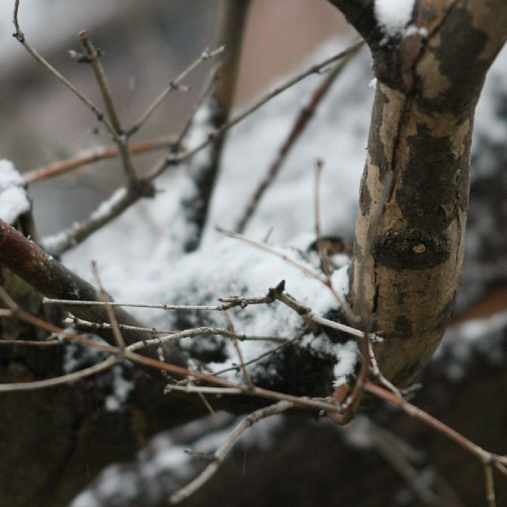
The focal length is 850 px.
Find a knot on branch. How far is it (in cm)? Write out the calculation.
Pixel: (410, 249)
Opposite edges: (373, 249), (448, 250)
Apparent size = √((448 - 373)² + (250 - 249)²) = 75 px
Physical size ≈ 3.8 cm
Distance from the camera = focal length · physical size / apparent size = 850 · 3.8 / 75 = 43.1 cm
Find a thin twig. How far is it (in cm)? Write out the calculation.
Pixel: (155, 330)
Opposite edges: (66, 322), (289, 338)
Apparent size = √((289 - 66)² + (338 - 322)²) = 224 px
Physical size ≈ 11.4 cm
Distance from the camera = focal length · physical size / apparent size = 850 · 11.4 / 224 = 43.3 cm
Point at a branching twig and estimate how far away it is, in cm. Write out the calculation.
Pixel: (247, 112)
Opposite edges: (148, 176), (361, 41)
Apparent size = √((361 - 148)² + (176 - 41)²) = 252 px
Physical size ≈ 16.9 cm
Distance from the camera = focal length · physical size / apparent size = 850 · 16.9 / 252 = 57.0 cm
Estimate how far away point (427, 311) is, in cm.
45.3
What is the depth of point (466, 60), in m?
0.376
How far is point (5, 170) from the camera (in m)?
0.490
